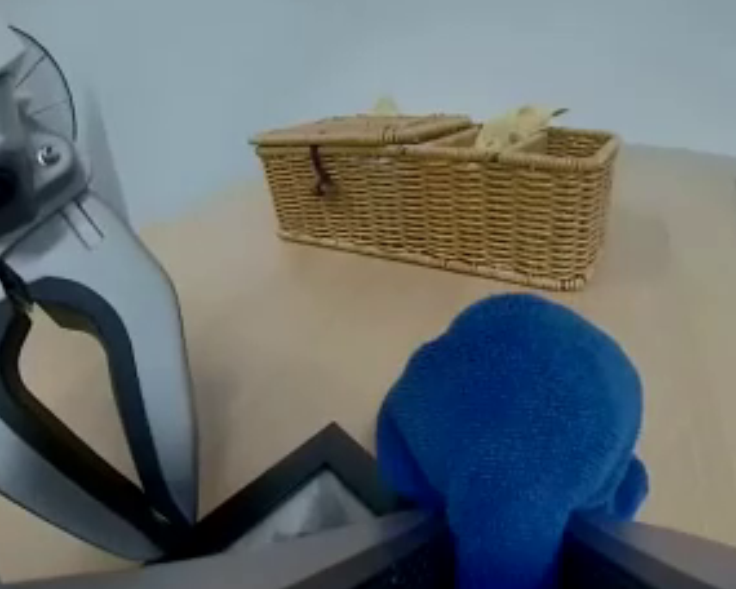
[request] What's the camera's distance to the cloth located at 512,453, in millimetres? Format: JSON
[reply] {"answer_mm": 82}
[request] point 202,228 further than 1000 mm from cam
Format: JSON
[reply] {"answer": false}
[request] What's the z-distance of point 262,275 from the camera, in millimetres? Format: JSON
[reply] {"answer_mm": 348}
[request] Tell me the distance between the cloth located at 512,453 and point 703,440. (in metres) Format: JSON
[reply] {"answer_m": 0.110}
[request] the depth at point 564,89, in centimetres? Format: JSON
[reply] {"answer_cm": 67.0}
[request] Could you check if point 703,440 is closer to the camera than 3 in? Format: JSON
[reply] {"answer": false}
